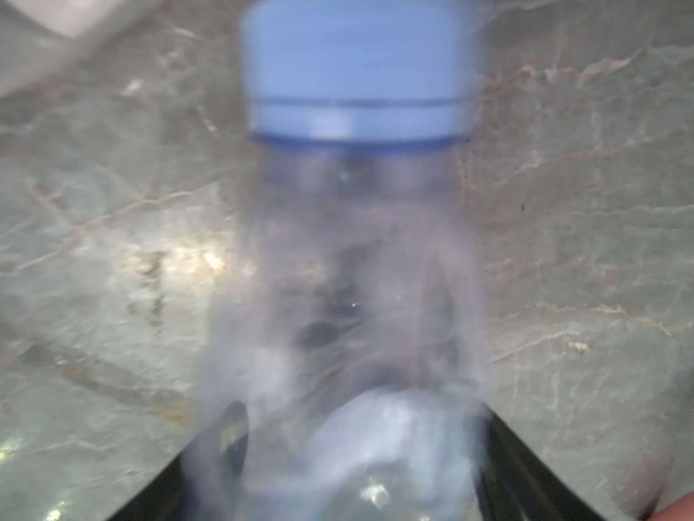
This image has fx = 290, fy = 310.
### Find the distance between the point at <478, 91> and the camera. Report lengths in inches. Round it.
about 3in

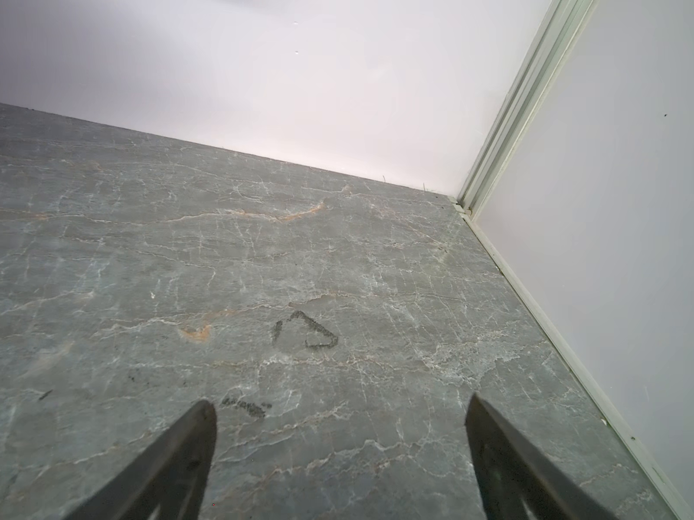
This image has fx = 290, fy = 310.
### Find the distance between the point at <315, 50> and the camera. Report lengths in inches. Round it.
about 15in

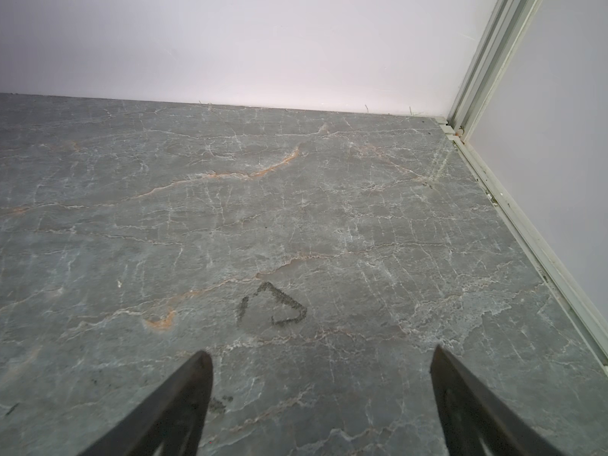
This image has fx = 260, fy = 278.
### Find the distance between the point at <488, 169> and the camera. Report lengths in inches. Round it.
about 15in

